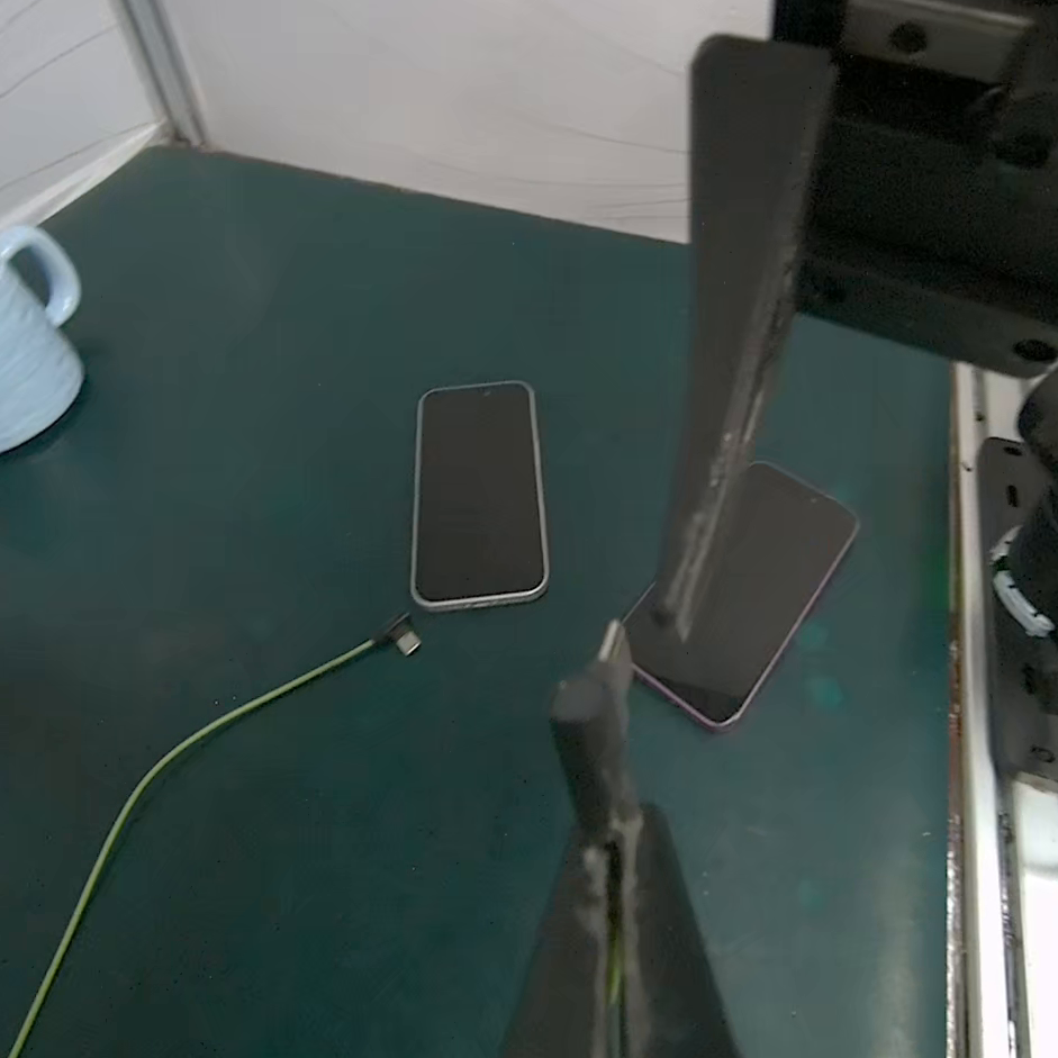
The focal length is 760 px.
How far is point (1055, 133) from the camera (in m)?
0.101
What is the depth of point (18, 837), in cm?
31.7
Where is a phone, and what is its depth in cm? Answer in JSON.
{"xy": [475, 486], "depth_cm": 44.1}
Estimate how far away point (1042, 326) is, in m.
0.126
